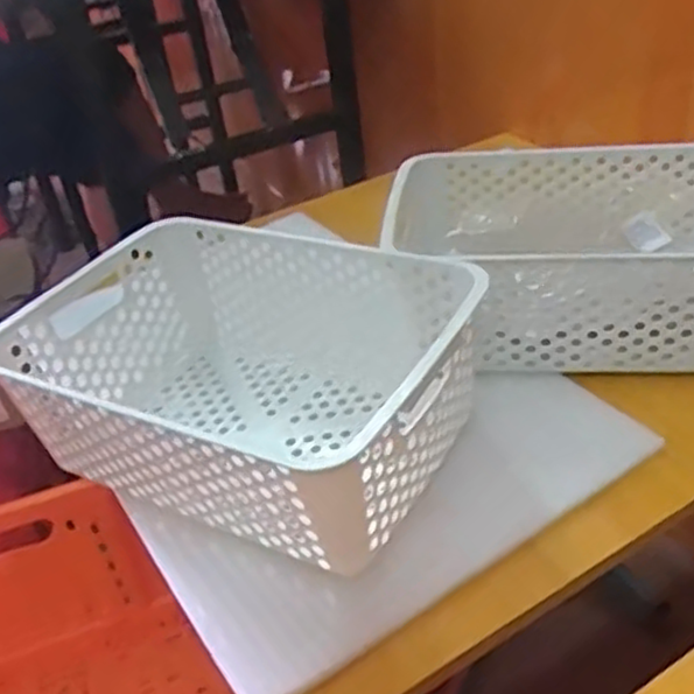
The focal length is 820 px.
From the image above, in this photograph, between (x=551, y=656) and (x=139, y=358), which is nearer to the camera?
(x=139, y=358)

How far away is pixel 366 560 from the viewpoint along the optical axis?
1.648 feet

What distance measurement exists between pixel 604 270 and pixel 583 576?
0.207 meters

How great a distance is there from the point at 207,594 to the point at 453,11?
3.346ft

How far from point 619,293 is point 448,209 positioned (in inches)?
9.39

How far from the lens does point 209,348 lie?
2.349 feet

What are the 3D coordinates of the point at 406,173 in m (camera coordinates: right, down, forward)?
(0.053, -0.153, 0.716)

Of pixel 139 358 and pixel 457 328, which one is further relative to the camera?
pixel 139 358

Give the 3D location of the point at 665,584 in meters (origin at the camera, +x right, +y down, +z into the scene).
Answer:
(0.363, 0.271, 0.921)

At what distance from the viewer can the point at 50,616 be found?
3.238 feet

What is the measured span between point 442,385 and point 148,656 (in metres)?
0.712

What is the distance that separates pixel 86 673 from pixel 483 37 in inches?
41.47

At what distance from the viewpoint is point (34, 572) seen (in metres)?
0.948

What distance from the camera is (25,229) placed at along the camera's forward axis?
1134 mm

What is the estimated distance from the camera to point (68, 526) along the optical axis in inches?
36.56

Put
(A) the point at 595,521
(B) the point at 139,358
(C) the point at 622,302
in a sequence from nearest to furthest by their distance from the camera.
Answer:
(A) the point at 595,521 → (C) the point at 622,302 → (B) the point at 139,358

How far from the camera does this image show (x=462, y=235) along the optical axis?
717 mm

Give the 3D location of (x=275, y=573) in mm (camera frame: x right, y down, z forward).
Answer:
(-43, 138, 511)

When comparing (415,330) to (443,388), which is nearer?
(443,388)

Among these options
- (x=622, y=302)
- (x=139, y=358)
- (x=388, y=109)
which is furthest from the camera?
(x=388, y=109)

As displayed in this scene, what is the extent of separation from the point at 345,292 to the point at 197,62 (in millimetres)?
2101

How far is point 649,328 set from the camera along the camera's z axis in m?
0.586

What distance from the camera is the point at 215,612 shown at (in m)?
0.493
